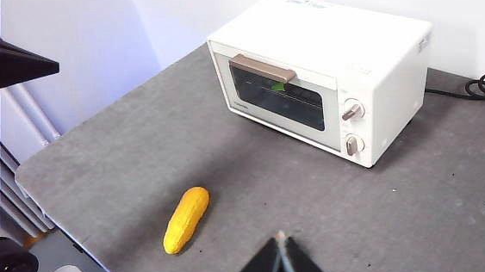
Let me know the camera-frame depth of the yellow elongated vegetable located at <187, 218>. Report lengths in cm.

66.3 centimetres

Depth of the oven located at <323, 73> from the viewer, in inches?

24.1 inches

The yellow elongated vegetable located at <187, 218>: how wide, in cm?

4.7 centimetres

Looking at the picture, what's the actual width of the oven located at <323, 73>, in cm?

26.5 centimetres

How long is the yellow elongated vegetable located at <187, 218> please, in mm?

130 millimetres

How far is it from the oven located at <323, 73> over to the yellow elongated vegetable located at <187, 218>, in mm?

330 millimetres

